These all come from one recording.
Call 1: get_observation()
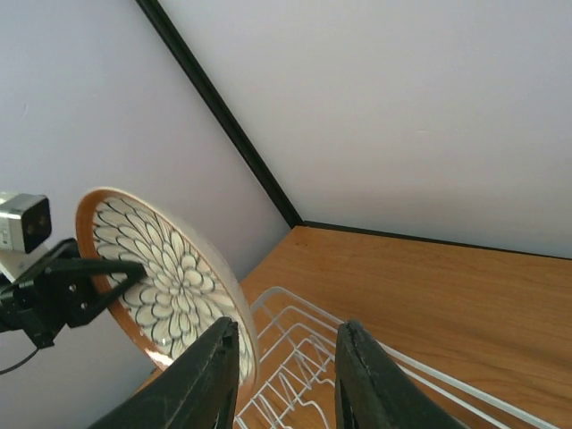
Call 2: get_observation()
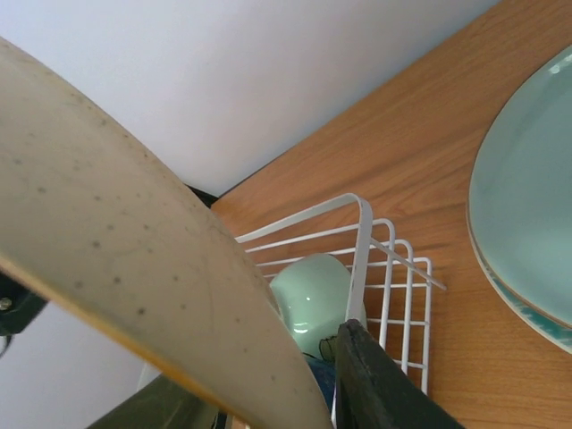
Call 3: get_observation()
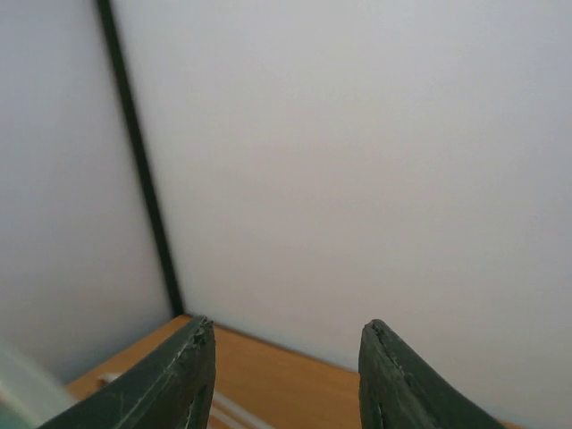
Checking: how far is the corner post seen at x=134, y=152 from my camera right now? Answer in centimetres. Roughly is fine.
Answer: 83
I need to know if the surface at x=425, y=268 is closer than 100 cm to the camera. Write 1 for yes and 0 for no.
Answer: 1
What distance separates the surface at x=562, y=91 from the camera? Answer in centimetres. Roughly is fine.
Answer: 35
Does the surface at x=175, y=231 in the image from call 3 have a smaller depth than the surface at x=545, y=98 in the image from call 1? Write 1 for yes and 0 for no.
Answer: 0
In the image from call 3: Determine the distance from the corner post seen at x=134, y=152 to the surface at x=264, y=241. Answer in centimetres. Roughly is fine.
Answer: 41
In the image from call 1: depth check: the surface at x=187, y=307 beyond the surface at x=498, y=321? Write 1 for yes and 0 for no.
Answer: 0
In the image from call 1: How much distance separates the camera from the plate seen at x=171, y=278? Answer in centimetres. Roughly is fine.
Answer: 31
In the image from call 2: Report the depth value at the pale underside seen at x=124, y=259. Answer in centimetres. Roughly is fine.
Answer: 5
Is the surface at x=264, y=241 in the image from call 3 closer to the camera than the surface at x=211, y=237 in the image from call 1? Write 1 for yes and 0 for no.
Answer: 1
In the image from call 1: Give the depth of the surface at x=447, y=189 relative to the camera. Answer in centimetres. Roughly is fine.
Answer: 49
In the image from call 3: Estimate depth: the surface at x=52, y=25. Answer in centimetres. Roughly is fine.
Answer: 70
